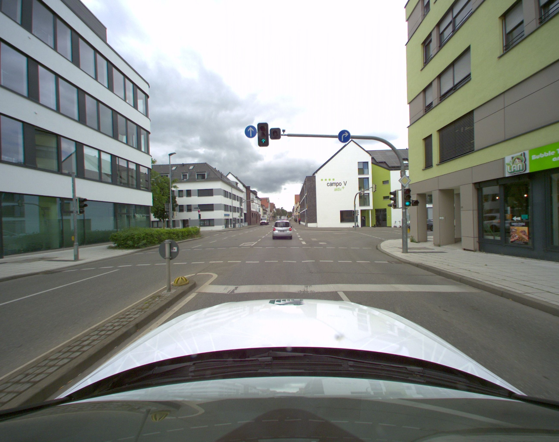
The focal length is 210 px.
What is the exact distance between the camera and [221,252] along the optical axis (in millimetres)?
10572

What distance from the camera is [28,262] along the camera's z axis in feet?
33.1

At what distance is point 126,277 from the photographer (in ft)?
21.2

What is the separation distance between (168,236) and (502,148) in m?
20.8

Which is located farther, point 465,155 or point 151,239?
point 151,239

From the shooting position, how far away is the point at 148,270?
287 inches

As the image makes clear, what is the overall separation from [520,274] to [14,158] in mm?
23940

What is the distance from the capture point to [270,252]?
33.7ft

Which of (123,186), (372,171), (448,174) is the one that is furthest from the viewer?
(372,171)

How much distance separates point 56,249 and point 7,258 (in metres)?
5.46

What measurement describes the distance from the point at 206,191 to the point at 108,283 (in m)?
35.2

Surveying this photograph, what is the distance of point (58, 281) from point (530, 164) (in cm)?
1617

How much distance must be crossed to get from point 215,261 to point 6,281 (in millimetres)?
6536

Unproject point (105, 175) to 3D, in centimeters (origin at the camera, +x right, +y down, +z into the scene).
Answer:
(-1428, -351, 1676)

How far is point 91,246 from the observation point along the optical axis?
14.7m

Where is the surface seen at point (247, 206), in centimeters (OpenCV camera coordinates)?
(-1059, -377, 6151)

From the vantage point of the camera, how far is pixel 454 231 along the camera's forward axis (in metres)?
11.8

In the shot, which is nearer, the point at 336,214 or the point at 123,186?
the point at 123,186

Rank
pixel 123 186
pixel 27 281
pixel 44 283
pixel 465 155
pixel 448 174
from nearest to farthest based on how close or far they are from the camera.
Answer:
pixel 44 283
pixel 27 281
pixel 465 155
pixel 448 174
pixel 123 186

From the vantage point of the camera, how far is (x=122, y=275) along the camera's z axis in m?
6.68

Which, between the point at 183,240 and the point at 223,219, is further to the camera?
the point at 223,219

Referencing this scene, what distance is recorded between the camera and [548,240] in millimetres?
7142

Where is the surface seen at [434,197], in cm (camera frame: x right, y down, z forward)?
(883, -126, 1224)
